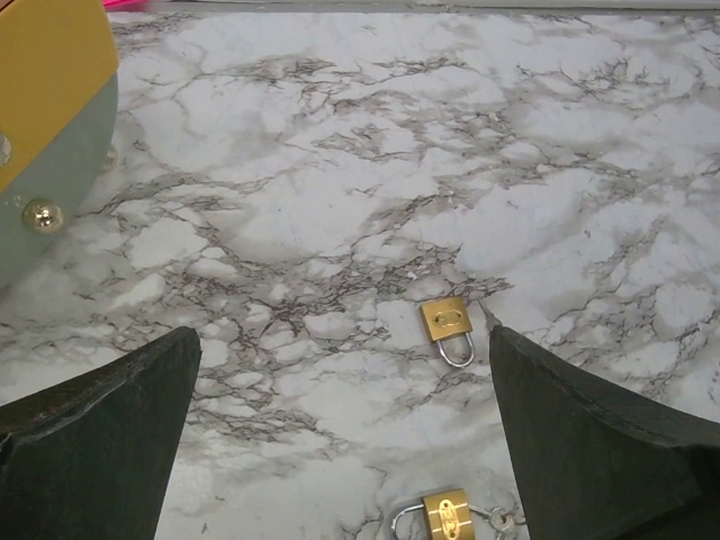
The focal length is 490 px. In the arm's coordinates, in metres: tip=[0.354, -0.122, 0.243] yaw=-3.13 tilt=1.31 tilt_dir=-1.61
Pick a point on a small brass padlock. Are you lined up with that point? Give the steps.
Small brass padlock: at (443, 312)
Spot straight below the gripper: (298, 430)
Offset right in the picture ~ 0.111 m
Offset up in the picture ~ 0.093 m
Picture right, in the arm's axes = (cos(yaw), sin(yaw)) = (cos(-3.13), sin(-3.13)) = (-1.000, -0.012)
Picture up, in the arm's axes = (-sin(yaw), cos(yaw)) = (0.012, -1.000)
Move = offset right * picture right + offset up * picture up = 0.111 * (-1.000, -0.012) + 0.093 * (0.012, -1.000) = (-0.110, -0.094) m
New position = tip + move = (0.354, -0.122) + (-0.110, -0.094) = (0.244, -0.216) m
Distance to move = sqrt((-0.110)**2 + (-0.094)**2) = 0.145 m
Lined up (within 0.02 m)? 0.145 >= 0.02, so no
